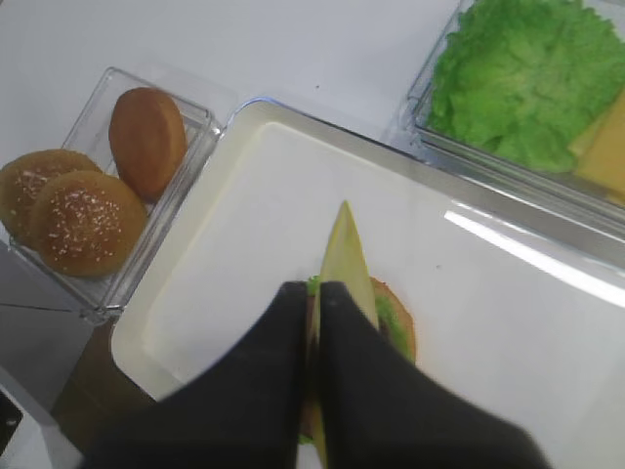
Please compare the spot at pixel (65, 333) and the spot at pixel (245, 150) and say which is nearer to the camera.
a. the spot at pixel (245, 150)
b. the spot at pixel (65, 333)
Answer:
a
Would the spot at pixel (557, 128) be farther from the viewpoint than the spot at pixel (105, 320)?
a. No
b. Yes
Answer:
a
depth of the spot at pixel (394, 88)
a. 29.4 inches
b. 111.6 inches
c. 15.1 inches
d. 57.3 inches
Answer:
c
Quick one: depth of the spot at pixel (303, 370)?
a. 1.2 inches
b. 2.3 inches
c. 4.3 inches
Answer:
c
